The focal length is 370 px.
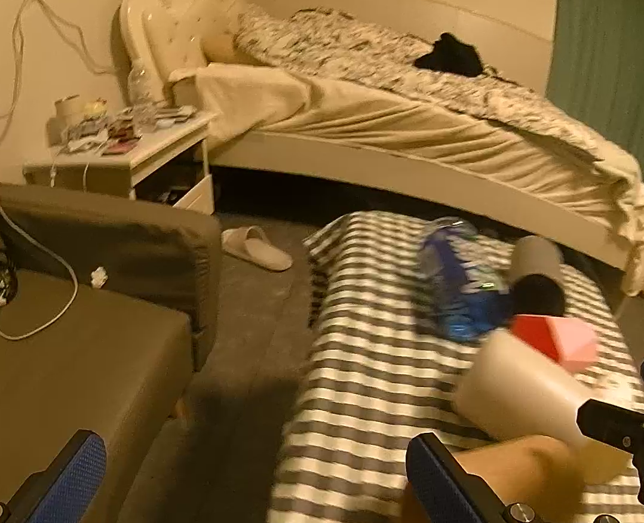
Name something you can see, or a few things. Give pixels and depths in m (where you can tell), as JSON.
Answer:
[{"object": "brown cup", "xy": [531, 474]}, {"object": "light grey cup", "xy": [520, 394], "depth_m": 0.202}, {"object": "slipper", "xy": [257, 248], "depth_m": 1.220}, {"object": "grey sofa", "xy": [0, 352], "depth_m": 0.431}]

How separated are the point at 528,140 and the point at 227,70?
1.037 meters

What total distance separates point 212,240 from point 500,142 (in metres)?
0.997

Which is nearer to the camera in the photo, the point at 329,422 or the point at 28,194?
the point at 329,422

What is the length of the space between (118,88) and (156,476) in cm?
124.6

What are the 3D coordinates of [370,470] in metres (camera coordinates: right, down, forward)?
(0.035, 0.129, 0.204)

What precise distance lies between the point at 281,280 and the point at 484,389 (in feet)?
3.207

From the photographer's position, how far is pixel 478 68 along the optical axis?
1558 mm

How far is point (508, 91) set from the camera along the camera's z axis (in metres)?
1.425

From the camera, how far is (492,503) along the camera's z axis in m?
0.067

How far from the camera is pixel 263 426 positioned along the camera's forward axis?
0.747 m

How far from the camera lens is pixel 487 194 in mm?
1153

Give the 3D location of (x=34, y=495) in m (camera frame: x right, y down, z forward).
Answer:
(-0.064, 0.051, 0.051)

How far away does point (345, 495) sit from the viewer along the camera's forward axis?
0.189m

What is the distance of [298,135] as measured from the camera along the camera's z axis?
1176 millimetres

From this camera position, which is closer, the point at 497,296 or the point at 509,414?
the point at 509,414

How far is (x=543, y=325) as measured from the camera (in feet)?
0.852
